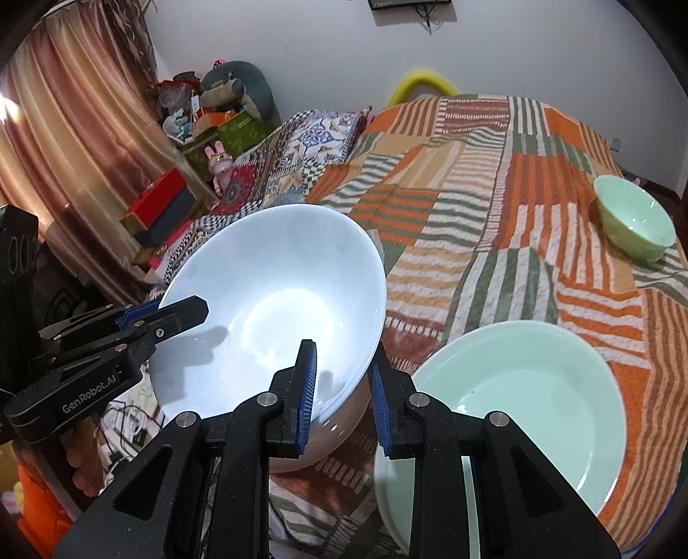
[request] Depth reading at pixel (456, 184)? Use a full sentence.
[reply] Pixel (456, 184) is at a depth of 0.347 m.
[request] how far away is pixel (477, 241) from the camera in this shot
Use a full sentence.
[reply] In this image, the depth of pixel (477, 241) is roughly 0.276 m.
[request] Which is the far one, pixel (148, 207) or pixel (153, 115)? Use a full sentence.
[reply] Of pixel (148, 207) and pixel (153, 115), the more distant from the viewpoint is pixel (153, 115).
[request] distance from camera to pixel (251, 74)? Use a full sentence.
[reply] In this image, the depth of pixel (251, 74) is roughly 1.144 m.
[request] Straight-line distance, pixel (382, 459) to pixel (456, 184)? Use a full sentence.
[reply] Taking depth into account, pixel (382, 459) and pixel (456, 184) are 0.363 m apart.
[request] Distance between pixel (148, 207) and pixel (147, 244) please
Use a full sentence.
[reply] Pixel (148, 207) and pixel (147, 244) sit about 0.162 m from each other.
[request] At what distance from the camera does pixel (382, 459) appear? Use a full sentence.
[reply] Along the camera's viewing axis, pixel (382, 459) is 0.148 m out.
